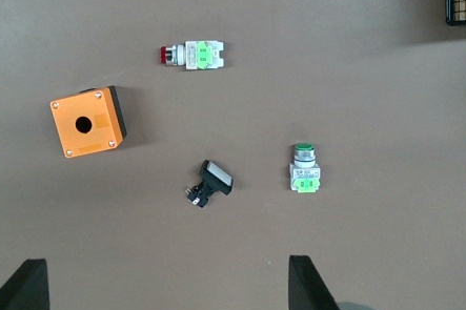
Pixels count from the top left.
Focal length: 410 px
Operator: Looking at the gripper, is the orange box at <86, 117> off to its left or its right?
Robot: left
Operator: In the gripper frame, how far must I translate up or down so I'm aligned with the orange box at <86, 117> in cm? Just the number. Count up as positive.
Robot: 2.3
